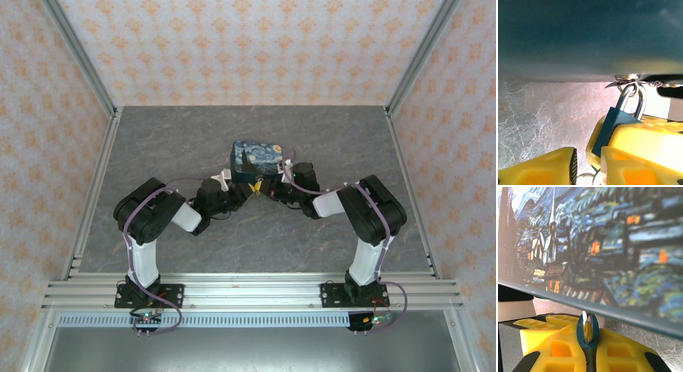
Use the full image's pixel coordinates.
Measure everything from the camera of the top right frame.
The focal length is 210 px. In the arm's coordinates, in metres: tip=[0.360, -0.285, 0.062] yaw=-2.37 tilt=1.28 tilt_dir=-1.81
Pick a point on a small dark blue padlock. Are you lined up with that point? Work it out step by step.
Small dark blue padlock: pixel (615, 124)
Where the gripper would land if it went straight down: (501, 148)
Error right in the image ≈ 0.007 m
Error up in the image ≈ 0.014 m
Image right, in the arm's axes = (cos(yaw), sin(yaw)) = (cos(-2.37), sin(-2.37)) = (-0.717, -0.697)
Image up, in the arm's axes = (-sin(yaw), cos(yaw)) = (0.697, -0.717)
Move = error right × image right + error up × image up = 0.007 × (-0.717, -0.697) + 0.014 × (0.697, -0.717) = (0.005, -0.015) m
New position = tip + move = (0.360, -0.285) + (0.005, -0.015) = (0.365, -0.300) m
Length of the move = √(0.005² + (-0.015)²) = 0.016 m
Lined up (within 0.02 m)? 0.016 < 0.02, so yes
